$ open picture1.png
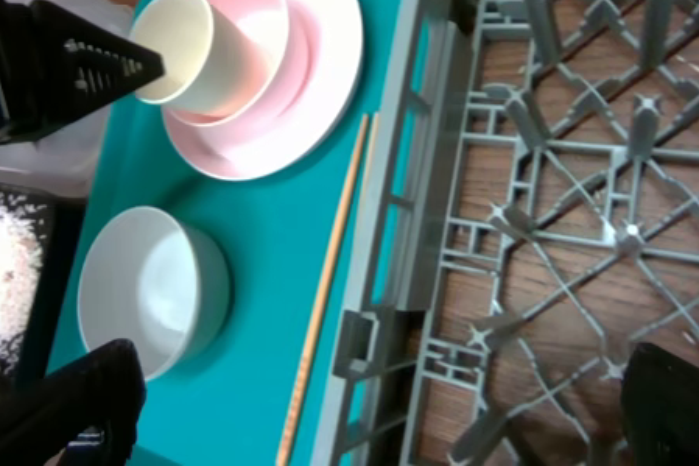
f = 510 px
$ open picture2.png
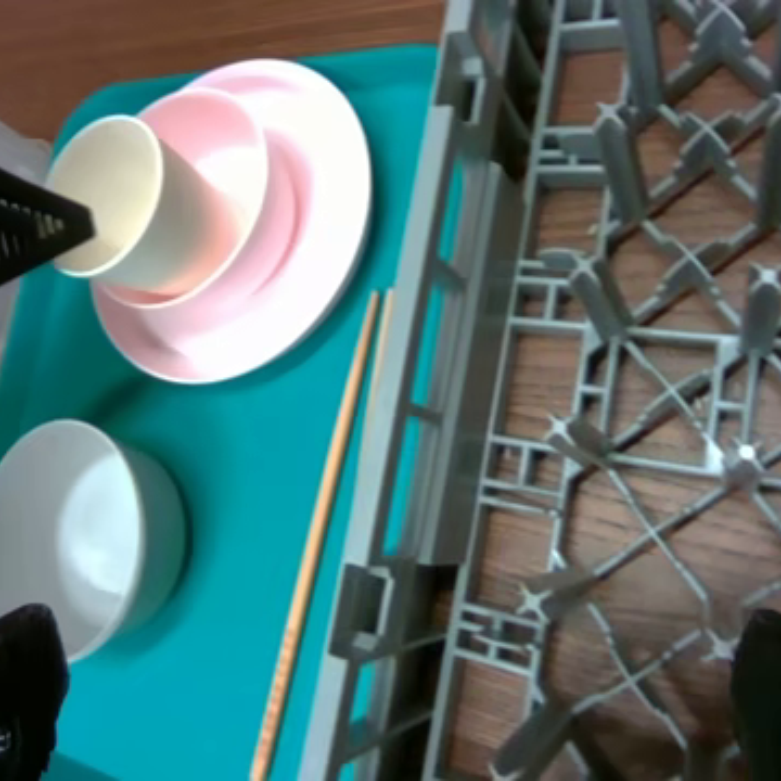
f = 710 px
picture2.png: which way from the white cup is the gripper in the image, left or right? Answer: right
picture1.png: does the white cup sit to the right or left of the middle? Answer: left
